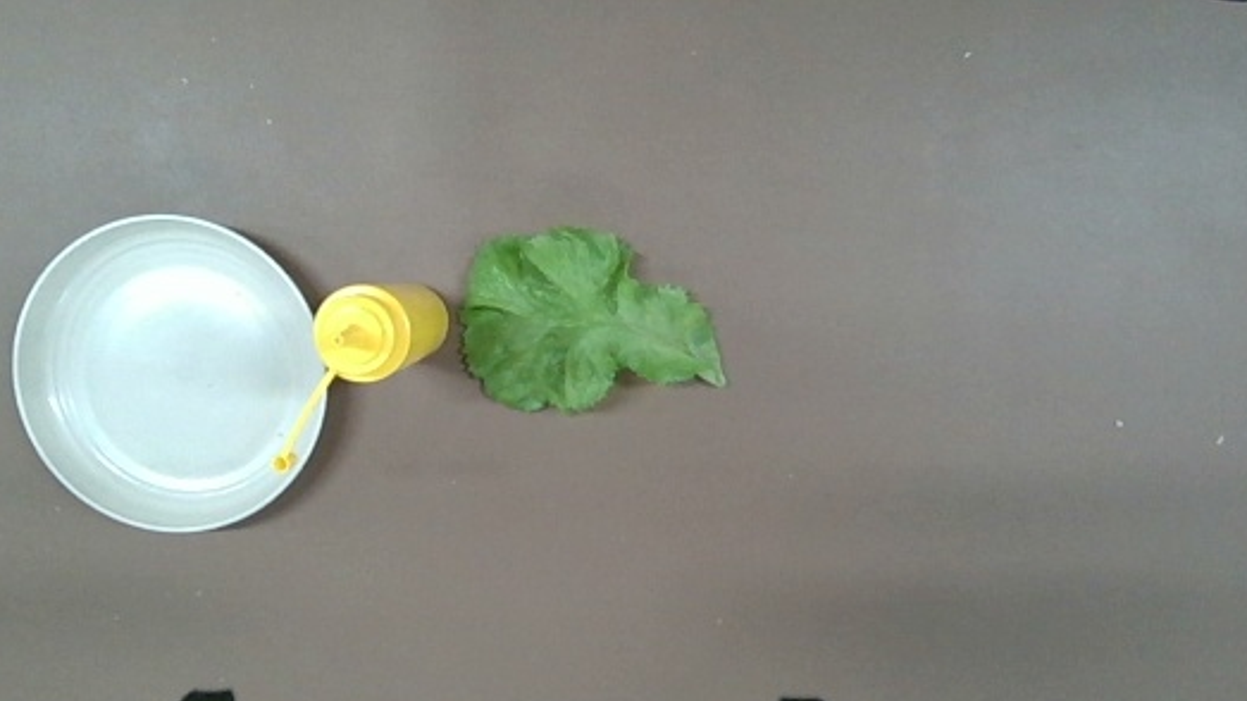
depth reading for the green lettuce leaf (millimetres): 560
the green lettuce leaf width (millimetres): 140
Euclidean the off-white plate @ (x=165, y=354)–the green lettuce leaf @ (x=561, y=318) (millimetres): 254
